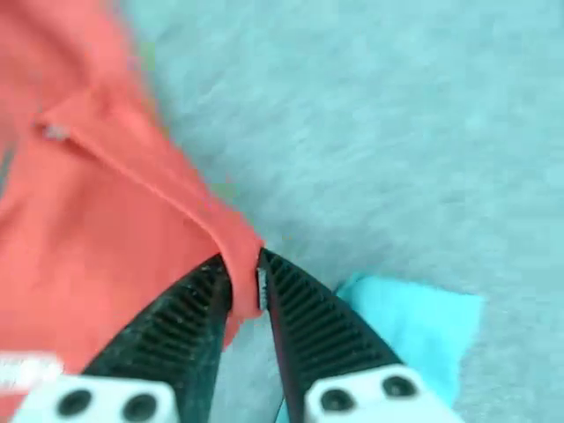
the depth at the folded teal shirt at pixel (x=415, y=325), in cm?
26.3 cm
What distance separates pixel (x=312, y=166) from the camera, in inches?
9.9 in
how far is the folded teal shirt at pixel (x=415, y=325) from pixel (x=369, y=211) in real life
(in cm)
8.0 cm
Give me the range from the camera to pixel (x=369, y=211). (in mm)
271 mm
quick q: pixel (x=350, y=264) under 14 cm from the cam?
nope
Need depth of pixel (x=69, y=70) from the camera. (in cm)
18.4 cm
